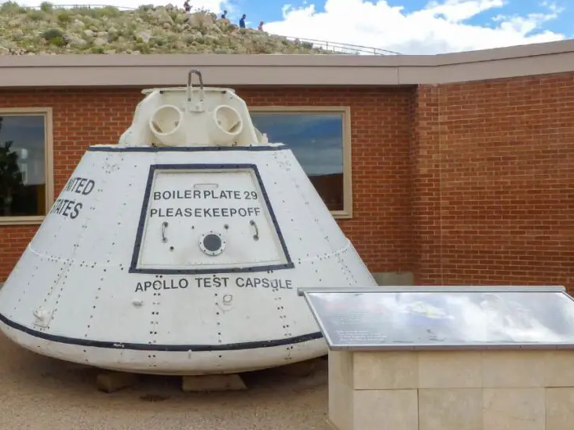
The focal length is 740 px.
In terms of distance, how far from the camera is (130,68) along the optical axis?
815 centimetres

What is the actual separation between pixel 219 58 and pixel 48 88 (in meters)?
2.01

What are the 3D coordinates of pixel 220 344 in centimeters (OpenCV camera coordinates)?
(-45, 87, 496)

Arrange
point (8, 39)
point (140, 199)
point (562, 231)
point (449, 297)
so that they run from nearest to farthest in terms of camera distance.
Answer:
point (449, 297), point (140, 199), point (562, 231), point (8, 39)

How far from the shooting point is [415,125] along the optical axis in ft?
28.9

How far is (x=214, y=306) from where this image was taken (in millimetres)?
5059

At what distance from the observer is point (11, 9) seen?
42368 mm

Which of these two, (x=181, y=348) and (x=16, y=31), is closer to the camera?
(x=181, y=348)

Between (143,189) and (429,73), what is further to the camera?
(429,73)

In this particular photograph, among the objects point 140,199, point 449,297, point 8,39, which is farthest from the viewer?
point 8,39

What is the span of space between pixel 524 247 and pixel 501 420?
461cm

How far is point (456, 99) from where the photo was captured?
8.62 metres

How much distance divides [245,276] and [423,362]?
5.23ft

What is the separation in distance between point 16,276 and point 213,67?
137 inches

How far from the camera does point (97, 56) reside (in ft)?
26.4

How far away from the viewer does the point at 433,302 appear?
4476mm

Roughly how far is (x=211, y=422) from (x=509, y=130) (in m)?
5.16

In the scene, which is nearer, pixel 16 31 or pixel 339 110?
pixel 339 110

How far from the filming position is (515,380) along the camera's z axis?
4131 mm

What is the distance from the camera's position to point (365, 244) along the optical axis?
29.4 ft

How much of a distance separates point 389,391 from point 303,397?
5.32 feet

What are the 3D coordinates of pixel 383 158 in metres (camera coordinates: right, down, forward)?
(1.17, -0.68, 9.00)

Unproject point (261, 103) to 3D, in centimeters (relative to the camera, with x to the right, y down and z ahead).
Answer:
(-31, -133, 870)
